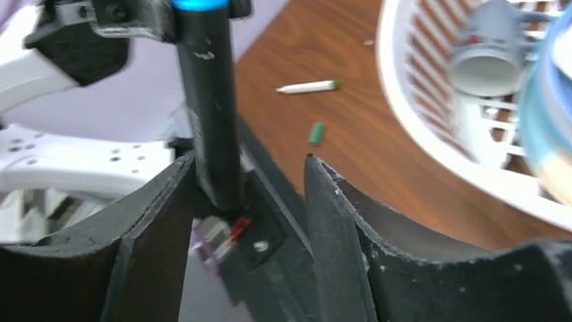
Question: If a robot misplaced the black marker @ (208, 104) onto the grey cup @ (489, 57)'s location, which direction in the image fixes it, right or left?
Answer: Left

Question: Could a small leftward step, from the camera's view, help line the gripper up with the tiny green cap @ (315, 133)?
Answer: No

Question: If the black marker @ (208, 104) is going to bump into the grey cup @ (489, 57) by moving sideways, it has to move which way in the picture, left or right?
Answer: Right

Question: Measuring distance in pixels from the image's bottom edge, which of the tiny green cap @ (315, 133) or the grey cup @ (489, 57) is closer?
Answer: The tiny green cap

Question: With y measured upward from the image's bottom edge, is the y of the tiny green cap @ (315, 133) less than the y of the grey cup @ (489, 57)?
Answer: Yes

